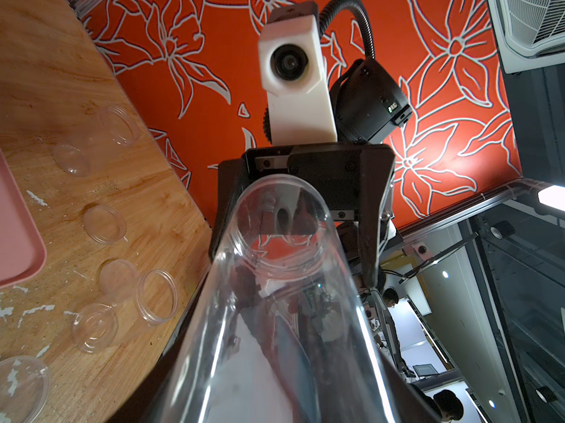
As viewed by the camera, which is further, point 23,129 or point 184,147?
point 184,147

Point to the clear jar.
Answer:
[274,341]

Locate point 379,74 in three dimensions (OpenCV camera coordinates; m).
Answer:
(0.089, -0.119, 0.222)

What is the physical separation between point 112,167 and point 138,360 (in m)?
0.346

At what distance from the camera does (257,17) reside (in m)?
0.628

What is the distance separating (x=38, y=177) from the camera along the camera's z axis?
1.069ft

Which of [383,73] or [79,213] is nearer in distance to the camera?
[383,73]

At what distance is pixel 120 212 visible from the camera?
0.437m

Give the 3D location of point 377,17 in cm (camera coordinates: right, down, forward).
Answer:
(25.1, -48.3, 63.1)

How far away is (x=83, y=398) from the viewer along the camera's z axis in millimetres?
277

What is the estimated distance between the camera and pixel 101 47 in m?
0.653

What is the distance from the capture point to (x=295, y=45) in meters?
0.140

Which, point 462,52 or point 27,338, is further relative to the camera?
point 462,52

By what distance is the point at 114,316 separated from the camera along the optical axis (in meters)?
0.350

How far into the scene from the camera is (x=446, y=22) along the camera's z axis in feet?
2.079

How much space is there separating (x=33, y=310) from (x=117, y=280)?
0.378 ft

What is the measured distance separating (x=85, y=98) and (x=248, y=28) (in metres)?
0.439

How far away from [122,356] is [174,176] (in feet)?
1.503
